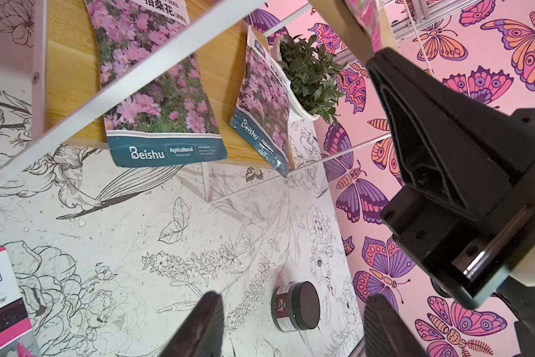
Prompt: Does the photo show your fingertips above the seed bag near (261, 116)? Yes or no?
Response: No.

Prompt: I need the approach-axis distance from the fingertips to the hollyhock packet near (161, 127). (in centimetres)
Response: 15.5 cm.

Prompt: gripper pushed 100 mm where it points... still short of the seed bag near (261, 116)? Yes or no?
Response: yes

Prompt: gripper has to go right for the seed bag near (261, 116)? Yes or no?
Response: no

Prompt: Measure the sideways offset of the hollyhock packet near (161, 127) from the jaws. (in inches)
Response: Around 4.1 in left.

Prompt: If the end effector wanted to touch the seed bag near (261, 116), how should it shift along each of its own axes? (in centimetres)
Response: Move 4.2 cm left, 5.9 cm down and 26.9 cm forward.

